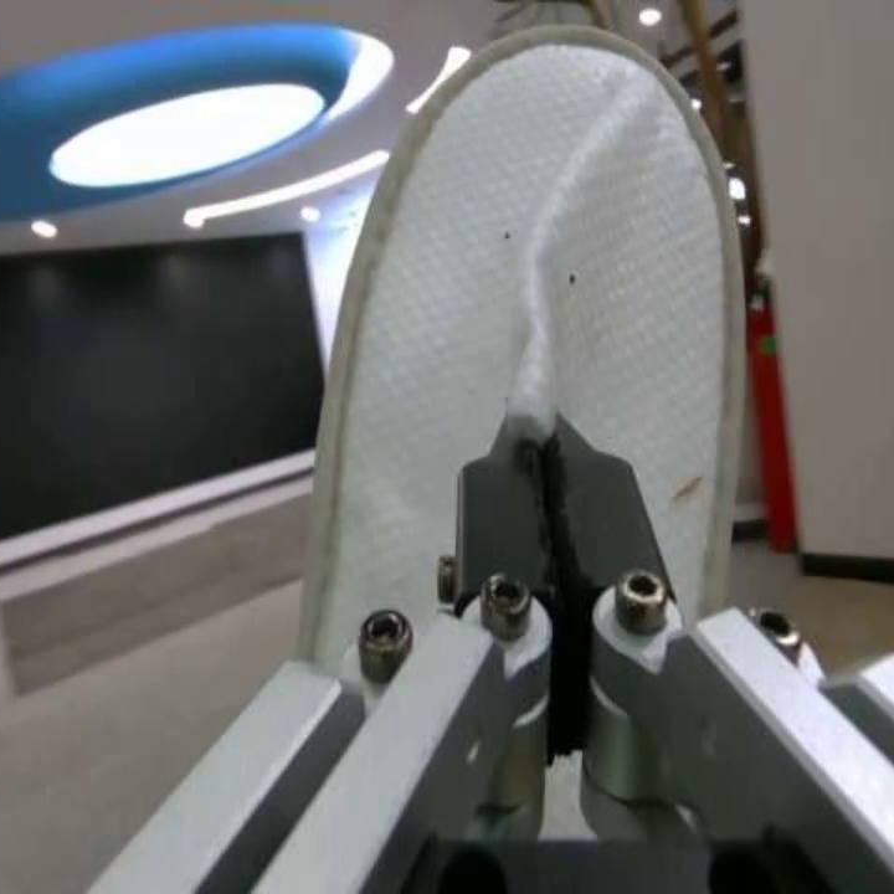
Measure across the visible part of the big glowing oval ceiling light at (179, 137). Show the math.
True size ≈ 229.5 cm
Edge pixels: (52, 173), (320, 98)
Apparent size = sqrt((320 - 52)^2 + (173 - 98)^2) = 278 px
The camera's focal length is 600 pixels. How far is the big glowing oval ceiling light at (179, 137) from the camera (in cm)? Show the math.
Distance from the camera = focal length * true size / apparent size = 600 * 229.5 / 278 = 495.3 cm
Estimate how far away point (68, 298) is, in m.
5.687
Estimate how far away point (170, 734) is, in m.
1.730
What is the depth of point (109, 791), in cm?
153.0
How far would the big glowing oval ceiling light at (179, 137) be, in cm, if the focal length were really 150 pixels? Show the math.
Distance from the camera = focal length * true size / apparent size = 150 * 229.5 / 278 = 123.8 cm
